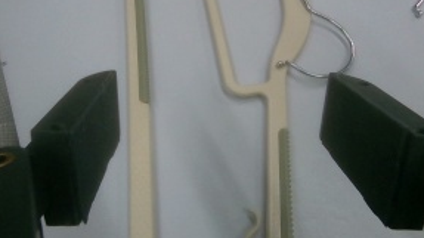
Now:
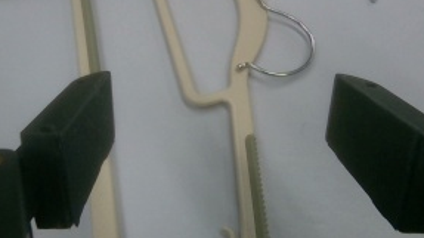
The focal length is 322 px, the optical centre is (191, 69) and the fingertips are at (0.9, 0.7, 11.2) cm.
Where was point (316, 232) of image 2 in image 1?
[337, 227]
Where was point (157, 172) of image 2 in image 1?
[193, 153]
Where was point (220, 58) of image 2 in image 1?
[262, 53]
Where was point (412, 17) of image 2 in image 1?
out of view
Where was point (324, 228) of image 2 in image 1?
[345, 224]
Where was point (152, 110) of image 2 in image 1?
[193, 94]
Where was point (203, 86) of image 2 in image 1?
[242, 77]
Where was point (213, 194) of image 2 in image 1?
[243, 179]
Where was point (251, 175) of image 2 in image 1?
[281, 166]
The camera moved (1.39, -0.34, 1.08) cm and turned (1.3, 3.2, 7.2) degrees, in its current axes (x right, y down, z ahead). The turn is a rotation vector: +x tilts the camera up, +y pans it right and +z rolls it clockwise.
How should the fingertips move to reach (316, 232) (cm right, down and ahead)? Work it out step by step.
Same point in image 1: (337, 227)
Lens distortion: small
With the camera's turn undone = (337, 227) rotated by (-1.3, -3.2, -7.2) degrees = (336, 214)
Shift in x = 336 - 316 = 20 px
Pixels from centre = 336 - 191 = 145 px
Depth = (focal length × move right - pixels from centre × move ahead) / shift = (322 × 1.39 - 145 × 1.08) / 20 = (447.58 - 156.6) / 20 = 290.98 / 20 = 14.5 cm
Right of the camera = (x - centre x) × depth / focal length = (316 - 191) × 14.5 / 322 = 5.6 cm
Down from the camera = (y - centre y) × depth / focal length = (232 - 69) × 14.5 / 322 = 7.3 cm
From the fingertips = (right, down, depth) - fingertips = (5.6, 7.3, 14.5) - (0.9, 0.7, 11.2) = (4.7, 6.6, 3.3) cm
Would the fingertips close on that exact spot? no
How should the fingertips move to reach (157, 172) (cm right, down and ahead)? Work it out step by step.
Same point in image 1: (193, 153)
Lens distortion: small
With the camera's turn undone = (193, 153) rotated by (-1.3, -3.2, -7.2) degrees = (186, 161)
Shift in x = 186 - 157 = 29 px
Pixels from centre = 186 - 191 = -5 px
Depth = (focal length × move right - pixels from centre × move ahead) / shift = (322 × 1.39 - (-5) × 1.08) / 29 = (447.58 - (-5.4)) / 29 = 452.98 / 29 = 15.6 cm
Right of the camera = (x - centre x) × depth / focal length = (157 - 191) × 15.6 / 322 = -1.6 cm
Down from the camera = (y - centre y) × depth / focal length = (172 - 69) × 15.6 / 322 = 5.0 cm
From the fingertips = (right, down, depth) - fingertips = (-1.6, 5.0, 15.6) - (0.9, 0.7, 11.2) = (-2.5, 4.3, 4.4) cm
Would the fingertips close on that exact spot? no
